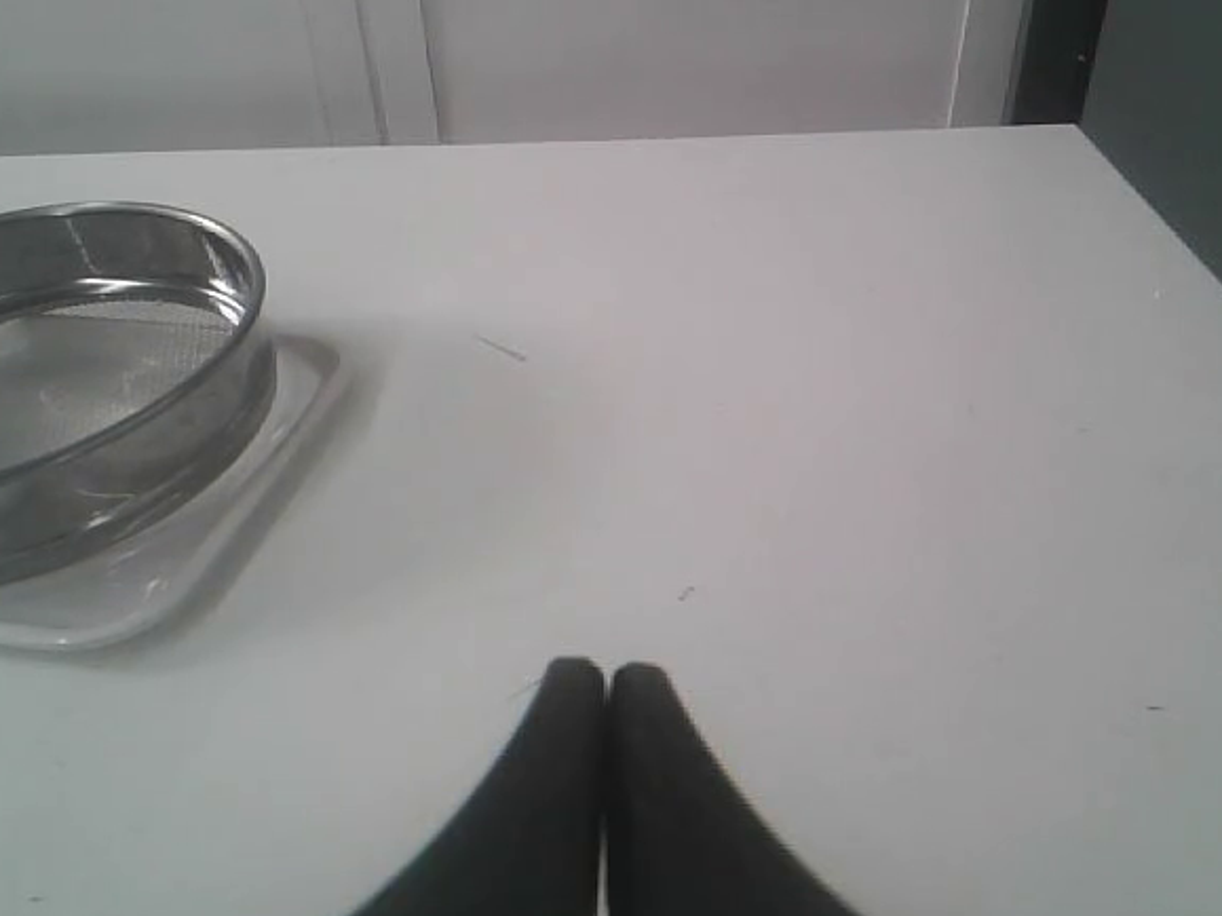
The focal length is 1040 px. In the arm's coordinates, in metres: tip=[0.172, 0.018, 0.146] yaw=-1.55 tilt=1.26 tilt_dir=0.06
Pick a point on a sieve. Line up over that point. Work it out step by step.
Sieve: pixel (83, 376)
Where the gripper would land: below the picture
Gap right in the picture ≈ -0.246 m
Gap up in the picture ≈ 0.314 m
Picture right, in the arm's axes = (cos(yaw), sin(yaw)) = (cos(-1.55), sin(-1.55)) = (0.021, -1.000)
Picture up, in the arm's axes = (-sin(yaw), cos(yaw)) = (1.000, 0.021)
Move = gap right × picture right + gap up × picture up = -0.246 × (0.021, -1.000) + 0.314 × (1.000, 0.021) = (0.309, 0.253) m
Target = tip + move = (0.172, 0.018) + (0.309, 0.253) = (0.481, 0.271) m
Distance to move = √(0.309² + 0.253²) = 0.399 m
Lined up to begin with (within 0.02 m)? 0.399 ≥ 0.02, so no
